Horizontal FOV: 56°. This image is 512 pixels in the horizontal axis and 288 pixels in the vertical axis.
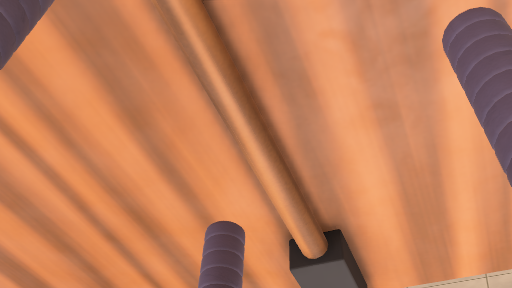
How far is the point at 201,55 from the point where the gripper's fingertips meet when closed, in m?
0.129

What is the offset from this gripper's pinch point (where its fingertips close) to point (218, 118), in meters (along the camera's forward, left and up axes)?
(0.181, 0.021, 0.005)

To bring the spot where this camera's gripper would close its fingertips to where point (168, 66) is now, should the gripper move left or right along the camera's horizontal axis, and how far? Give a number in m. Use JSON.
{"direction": "left", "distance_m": 0.048}

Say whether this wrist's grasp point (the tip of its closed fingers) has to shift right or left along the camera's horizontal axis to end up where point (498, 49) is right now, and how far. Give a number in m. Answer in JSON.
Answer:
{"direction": "right", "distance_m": 0.051}

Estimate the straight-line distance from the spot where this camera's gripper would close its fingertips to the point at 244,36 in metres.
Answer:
0.147

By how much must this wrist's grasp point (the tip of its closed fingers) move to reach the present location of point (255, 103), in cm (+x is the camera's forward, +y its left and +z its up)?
(17.1, -0.3, 1.4)

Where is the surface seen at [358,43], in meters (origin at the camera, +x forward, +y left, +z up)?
(0.269, -0.057, 0.056)

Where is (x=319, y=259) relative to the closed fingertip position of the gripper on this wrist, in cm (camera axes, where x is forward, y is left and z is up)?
(24.3, -5.2, -10.0)

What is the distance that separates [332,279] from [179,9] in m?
0.247

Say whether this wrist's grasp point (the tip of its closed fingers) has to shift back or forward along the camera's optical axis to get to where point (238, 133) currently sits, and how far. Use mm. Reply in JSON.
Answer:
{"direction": "forward", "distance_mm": 159}

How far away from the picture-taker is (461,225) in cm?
37.9

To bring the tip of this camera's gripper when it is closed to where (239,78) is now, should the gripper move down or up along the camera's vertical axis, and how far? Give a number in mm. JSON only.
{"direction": "up", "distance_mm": 25}

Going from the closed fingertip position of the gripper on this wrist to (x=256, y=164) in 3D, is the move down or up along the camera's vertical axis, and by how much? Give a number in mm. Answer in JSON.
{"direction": "down", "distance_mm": 24}

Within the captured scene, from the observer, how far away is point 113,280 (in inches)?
17.86

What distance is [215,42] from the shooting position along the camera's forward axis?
25.2cm

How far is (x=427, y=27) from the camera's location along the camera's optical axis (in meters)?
0.260

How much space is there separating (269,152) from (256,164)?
0.039ft

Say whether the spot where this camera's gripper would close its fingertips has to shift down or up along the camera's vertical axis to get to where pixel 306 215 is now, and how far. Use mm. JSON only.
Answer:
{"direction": "down", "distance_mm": 63}

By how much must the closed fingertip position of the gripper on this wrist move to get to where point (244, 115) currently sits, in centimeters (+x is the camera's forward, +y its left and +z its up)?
(15.0, 0.3, 0.5)
